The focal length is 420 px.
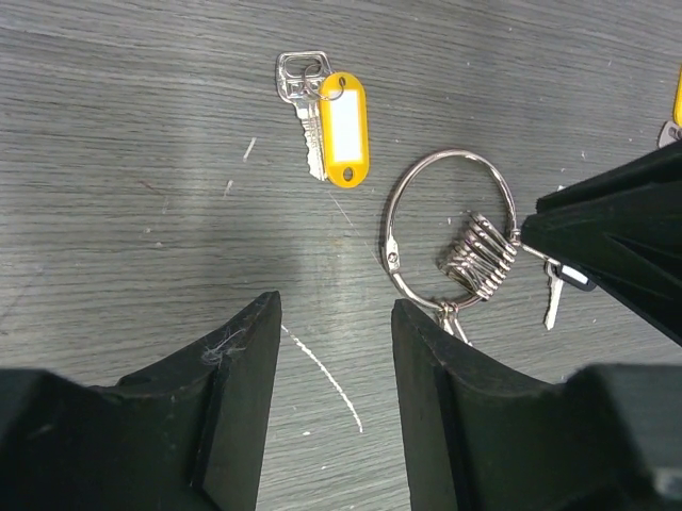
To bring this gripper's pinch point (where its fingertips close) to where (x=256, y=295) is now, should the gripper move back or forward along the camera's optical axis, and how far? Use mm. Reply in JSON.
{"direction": "forward", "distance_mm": 32}

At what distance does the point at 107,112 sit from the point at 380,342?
0.154m

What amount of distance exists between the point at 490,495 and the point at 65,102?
168 millimetres

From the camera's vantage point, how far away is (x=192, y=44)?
15.5cm

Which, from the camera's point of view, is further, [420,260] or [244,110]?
[420,260]

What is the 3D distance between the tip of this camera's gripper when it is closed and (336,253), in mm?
47

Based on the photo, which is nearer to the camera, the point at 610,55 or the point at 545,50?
the point at 545,50

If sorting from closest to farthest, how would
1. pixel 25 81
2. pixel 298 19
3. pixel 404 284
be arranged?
pixel 25 81 → pixel 298 19 → pixel 404 284

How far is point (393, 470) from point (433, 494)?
0.158 m

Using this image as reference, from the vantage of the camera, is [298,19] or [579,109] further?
[579,109]

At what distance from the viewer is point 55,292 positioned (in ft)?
0.493

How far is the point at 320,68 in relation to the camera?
175 mm

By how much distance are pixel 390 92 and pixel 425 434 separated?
0.152 metres

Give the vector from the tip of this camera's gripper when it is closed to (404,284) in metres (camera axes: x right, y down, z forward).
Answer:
(0.033, -0.003, 0.058)

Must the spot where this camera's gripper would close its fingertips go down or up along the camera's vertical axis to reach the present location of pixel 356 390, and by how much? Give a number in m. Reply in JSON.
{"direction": "down", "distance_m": 0.050}

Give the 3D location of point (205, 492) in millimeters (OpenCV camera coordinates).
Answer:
(-24, 42, 73)

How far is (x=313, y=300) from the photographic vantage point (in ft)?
0.631

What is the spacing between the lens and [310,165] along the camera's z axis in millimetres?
181

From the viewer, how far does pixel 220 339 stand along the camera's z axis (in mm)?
100

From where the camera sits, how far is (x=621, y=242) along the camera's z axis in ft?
0.487

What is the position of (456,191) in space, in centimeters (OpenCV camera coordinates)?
(5.9, -3.4, 21.5)

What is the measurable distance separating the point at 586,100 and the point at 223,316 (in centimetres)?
23.6

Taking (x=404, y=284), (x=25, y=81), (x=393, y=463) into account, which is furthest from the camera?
(x=393, y=463)

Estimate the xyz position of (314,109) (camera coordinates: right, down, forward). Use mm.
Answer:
(-11, -63, 176)

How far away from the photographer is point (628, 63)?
0.253 metres

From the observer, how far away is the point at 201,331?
0.571ft

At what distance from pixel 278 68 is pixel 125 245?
0.092 m
